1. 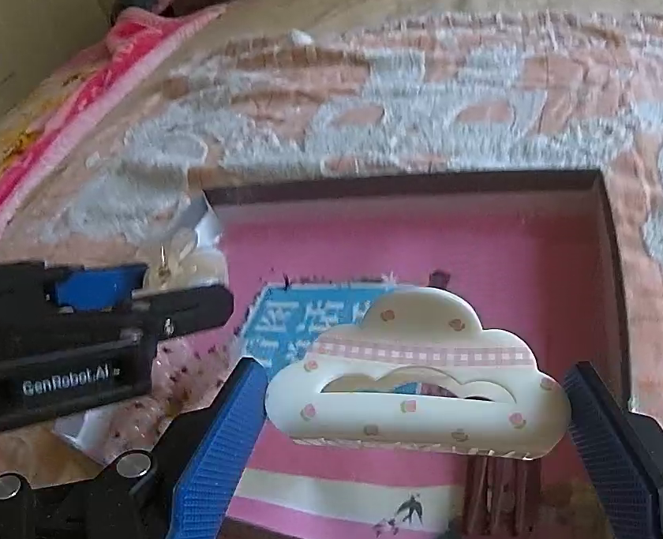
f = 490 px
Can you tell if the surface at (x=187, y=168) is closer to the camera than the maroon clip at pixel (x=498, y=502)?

No

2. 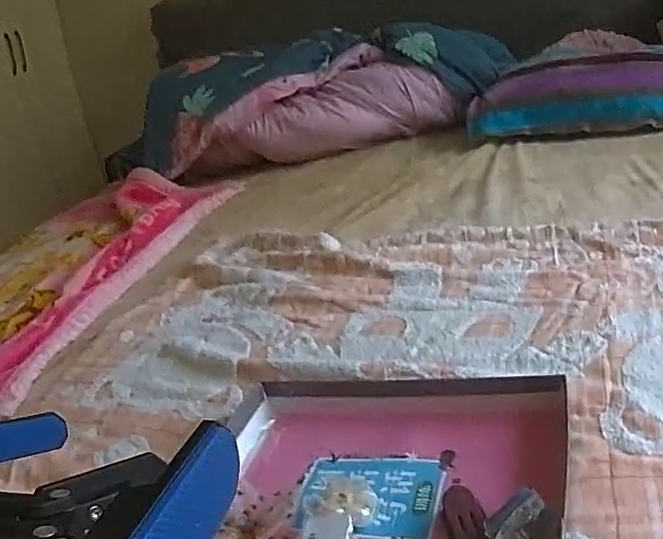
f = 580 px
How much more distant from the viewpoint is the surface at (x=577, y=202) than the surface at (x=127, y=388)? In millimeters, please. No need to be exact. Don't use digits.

One hundred fifty millimetres

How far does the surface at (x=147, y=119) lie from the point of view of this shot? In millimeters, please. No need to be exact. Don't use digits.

One thousand six hundred twelve millimetres

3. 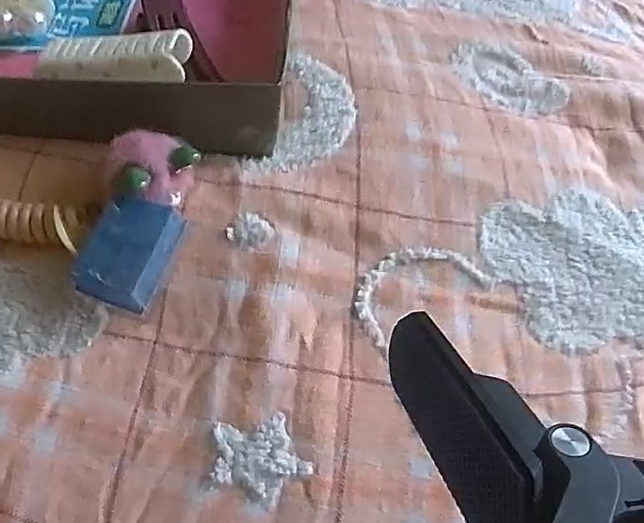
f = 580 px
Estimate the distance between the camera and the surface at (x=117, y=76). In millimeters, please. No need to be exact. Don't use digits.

Two hundred forty millimetres

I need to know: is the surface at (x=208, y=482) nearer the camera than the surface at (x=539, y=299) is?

Yes

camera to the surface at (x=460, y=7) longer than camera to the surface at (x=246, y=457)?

Yes

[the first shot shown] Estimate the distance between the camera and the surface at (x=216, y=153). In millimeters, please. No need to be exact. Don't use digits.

Four hundred ninety-seven millimetres

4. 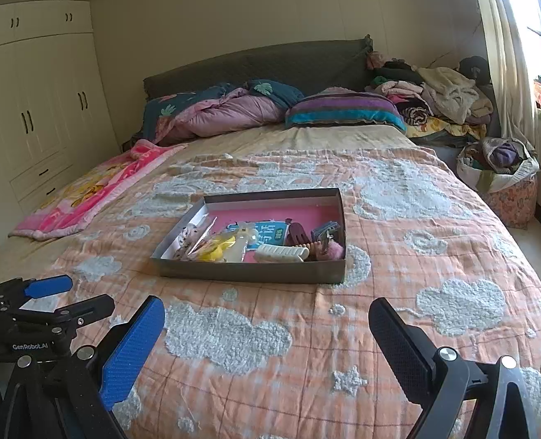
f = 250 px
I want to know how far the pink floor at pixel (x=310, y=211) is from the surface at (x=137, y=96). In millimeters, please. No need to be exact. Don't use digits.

Two thousand seven hundred fifty millimetres

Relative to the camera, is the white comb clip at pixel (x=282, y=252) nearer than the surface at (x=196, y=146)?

Yes

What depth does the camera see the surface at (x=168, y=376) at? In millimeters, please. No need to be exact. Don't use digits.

Two hundred thirty-seven millimetres

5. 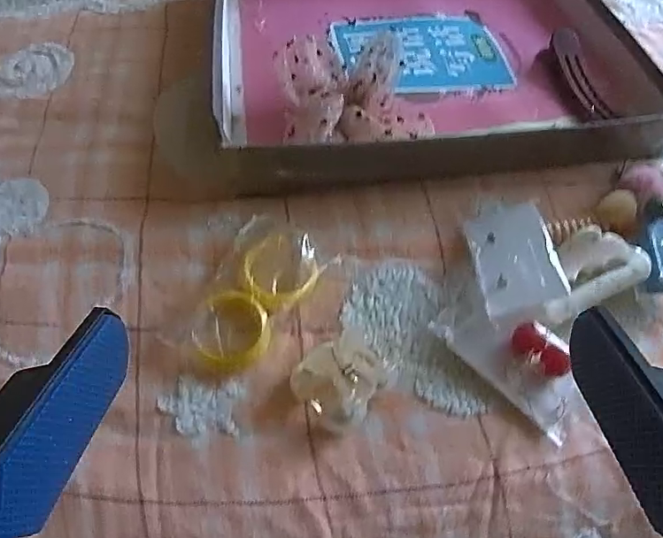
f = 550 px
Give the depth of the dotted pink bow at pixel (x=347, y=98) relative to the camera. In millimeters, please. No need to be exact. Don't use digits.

Three hundred eight millimetres

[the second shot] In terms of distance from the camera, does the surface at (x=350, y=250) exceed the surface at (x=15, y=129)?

No

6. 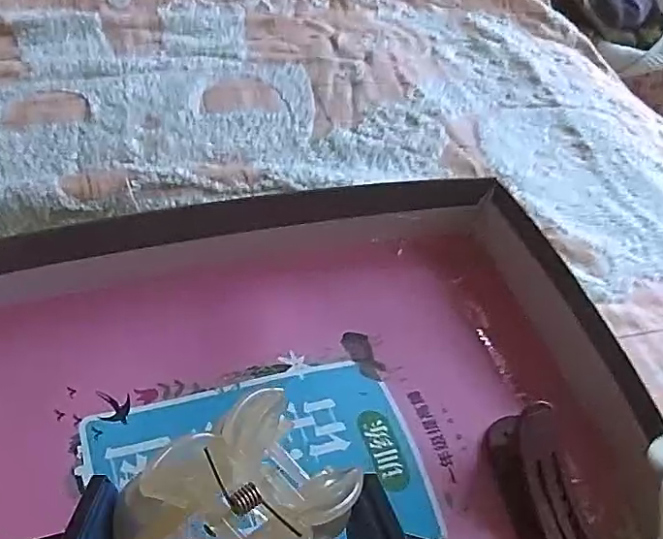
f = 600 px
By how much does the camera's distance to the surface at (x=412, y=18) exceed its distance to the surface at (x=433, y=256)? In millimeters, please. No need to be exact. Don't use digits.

Two hundred thirty-four millimetres

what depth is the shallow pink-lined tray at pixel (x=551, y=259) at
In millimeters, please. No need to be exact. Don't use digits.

Two hundred seventy-seven millimetres

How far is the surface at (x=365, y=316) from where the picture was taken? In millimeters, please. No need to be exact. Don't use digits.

Two hundred sixty-eight millimetres

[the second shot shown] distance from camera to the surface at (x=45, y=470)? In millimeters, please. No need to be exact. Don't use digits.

Five hundred eighty-nine millimetres

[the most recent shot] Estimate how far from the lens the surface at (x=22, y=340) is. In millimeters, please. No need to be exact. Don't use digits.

Two hundred twenty millimetres

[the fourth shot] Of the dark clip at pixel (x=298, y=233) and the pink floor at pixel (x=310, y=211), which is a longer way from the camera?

The pink floor

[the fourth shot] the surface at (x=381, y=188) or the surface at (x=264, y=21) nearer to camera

The surface at (x=381, y=188)

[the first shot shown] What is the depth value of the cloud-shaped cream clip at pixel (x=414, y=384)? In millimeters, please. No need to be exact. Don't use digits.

One hundred fifteen millimetres

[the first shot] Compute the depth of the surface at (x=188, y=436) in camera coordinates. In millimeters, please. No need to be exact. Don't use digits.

Eighty-nine millimetres

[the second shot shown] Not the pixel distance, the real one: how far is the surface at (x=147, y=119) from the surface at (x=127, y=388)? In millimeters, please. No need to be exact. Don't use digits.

One thousand one hundred eight millimetres

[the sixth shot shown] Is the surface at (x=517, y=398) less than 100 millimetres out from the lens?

No

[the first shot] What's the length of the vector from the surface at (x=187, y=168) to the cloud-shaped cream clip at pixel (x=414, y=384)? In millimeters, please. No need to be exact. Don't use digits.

Four hundred twenty-three millimetres

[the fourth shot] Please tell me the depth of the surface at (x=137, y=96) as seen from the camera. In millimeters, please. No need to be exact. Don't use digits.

Two thousand three hundred three millimetres

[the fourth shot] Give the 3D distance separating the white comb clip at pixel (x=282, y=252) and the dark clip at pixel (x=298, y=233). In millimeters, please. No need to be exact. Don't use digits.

Seventy-two millimetres

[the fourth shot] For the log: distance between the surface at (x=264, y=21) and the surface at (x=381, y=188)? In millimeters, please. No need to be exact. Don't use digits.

Two thousand one hundred seventy-five millimetres

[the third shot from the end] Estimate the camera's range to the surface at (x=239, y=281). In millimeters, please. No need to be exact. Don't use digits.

Three hundred fifty-eight millimetres

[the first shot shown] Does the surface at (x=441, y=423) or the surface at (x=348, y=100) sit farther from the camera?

The surface at (x=348, y=100)

